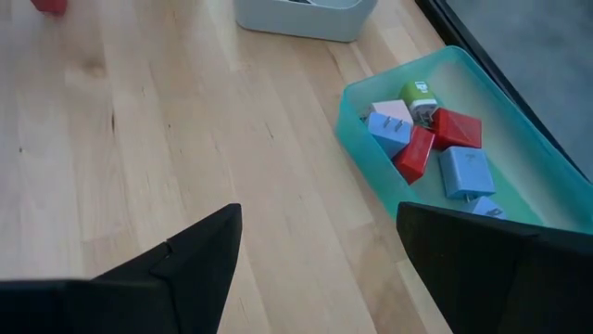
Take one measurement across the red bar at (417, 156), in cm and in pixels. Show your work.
Actual size ≈ 2.7 cm
Edges: (404, 148), (426, 162)
Size in pixels = √((426 - 404)² + (162 - 148)²) = 26 px
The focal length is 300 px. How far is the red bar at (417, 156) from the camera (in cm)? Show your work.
Depth = focal length × actual size / size in pixels = 300 × 2.7 / 26 = 31.2 cm
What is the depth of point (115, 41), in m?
0.38
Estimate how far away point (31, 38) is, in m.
0.36
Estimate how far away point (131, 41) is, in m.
0.38
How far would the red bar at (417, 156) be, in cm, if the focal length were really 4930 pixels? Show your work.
Depth = focal length × actual size / size in pixels = 4930 × 2.7 / 26 = 512.0 cm
